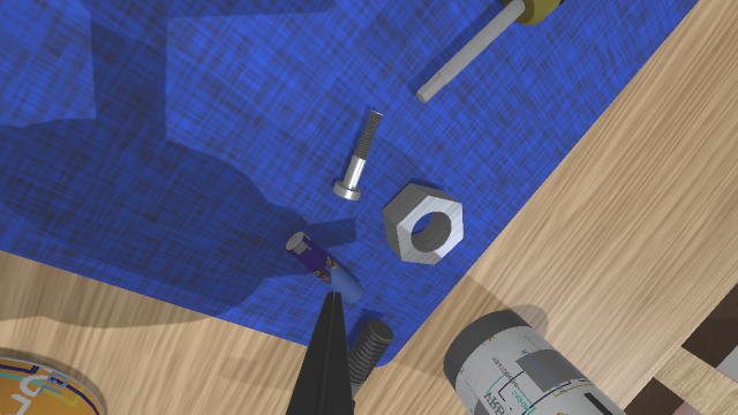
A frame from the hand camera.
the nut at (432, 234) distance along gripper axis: 0.03 metres
